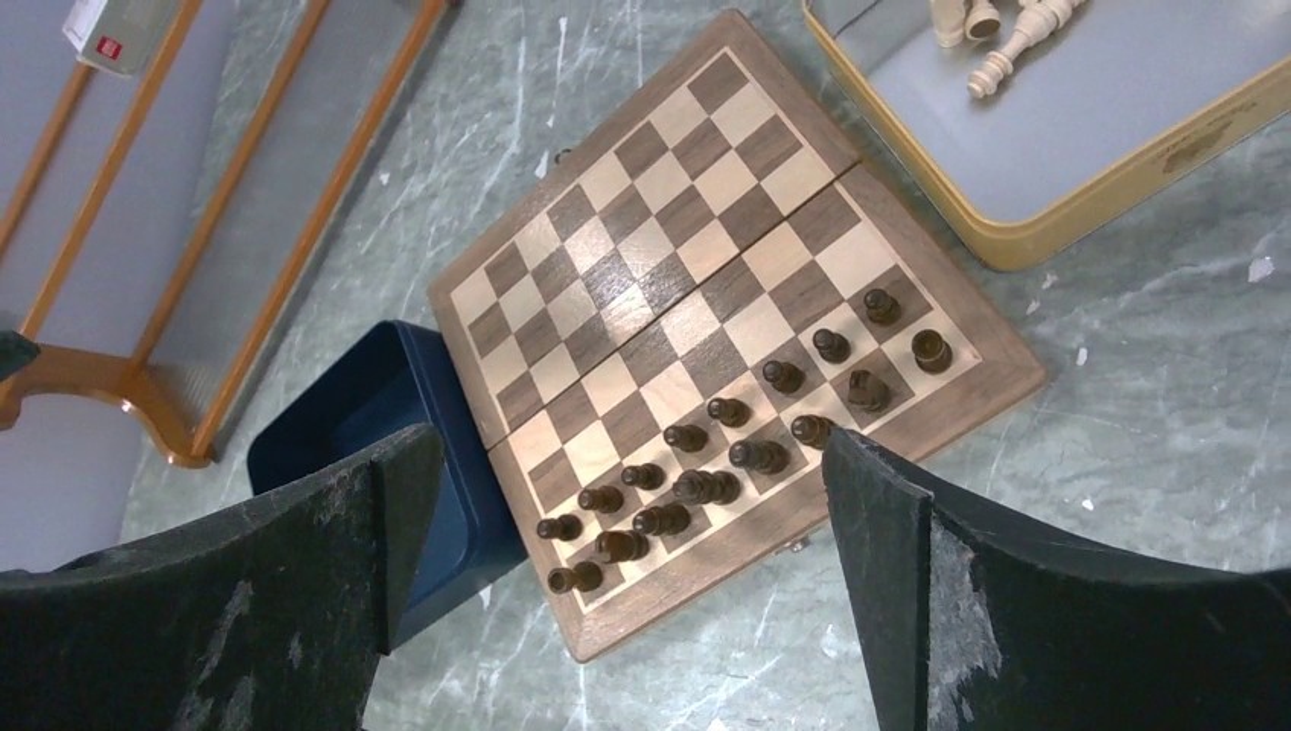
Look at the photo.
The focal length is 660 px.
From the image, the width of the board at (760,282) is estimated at twenty-eight centimetres.
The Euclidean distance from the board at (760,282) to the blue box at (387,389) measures thirty-two centimetres.
